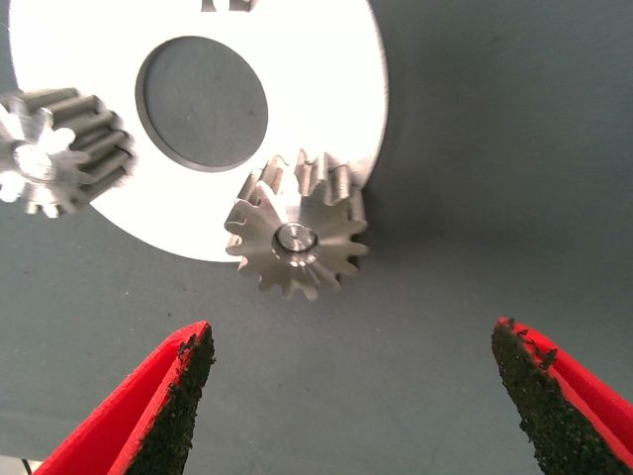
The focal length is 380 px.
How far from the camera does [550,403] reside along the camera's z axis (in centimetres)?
7.5

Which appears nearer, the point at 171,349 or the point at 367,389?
the point at 171,349

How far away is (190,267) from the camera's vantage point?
18.3cm

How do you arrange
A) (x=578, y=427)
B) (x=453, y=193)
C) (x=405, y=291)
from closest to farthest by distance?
(x=578, y=427) → (x=453, y=193) → (x=405, y=291)

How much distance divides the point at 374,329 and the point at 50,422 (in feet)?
0.739

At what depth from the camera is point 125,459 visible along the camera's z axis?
0.195ft

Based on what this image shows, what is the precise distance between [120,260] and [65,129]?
0.076 metres

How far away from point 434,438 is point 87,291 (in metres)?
0.223

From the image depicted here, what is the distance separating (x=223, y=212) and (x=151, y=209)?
0.100 feet

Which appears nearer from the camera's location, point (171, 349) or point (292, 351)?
point (171, 349)

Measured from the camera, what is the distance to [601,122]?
5.70 inches

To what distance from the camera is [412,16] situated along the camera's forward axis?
0.423 feet

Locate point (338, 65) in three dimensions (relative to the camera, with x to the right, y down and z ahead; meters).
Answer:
(0.006, -0.058, 0.132)

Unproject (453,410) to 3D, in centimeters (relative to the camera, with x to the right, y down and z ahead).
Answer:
(7.9, 10.7, 22.7)

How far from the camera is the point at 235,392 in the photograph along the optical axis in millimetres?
227

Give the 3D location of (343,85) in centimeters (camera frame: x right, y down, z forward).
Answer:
(0.8, -5.2, 13.5)

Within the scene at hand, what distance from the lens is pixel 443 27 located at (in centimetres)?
13.1

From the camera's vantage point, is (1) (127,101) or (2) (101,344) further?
(2) (101,344)

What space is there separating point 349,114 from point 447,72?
0.039 m

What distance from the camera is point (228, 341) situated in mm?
206

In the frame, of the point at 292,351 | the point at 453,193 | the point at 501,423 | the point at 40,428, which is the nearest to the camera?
the point at 453,193

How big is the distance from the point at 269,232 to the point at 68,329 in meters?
0.151

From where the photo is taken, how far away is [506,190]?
0.159 meters
